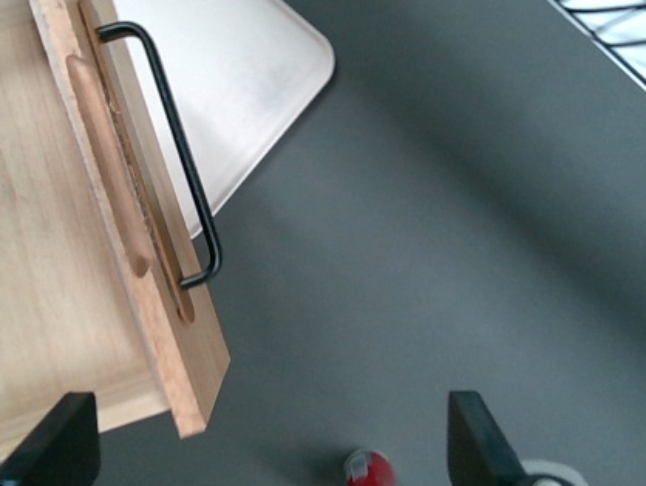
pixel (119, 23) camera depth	34.0 cm
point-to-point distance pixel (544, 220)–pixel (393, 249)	16.1 cm
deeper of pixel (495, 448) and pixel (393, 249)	pixel (393, 249)
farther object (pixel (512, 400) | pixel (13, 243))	pixel (512, 400)
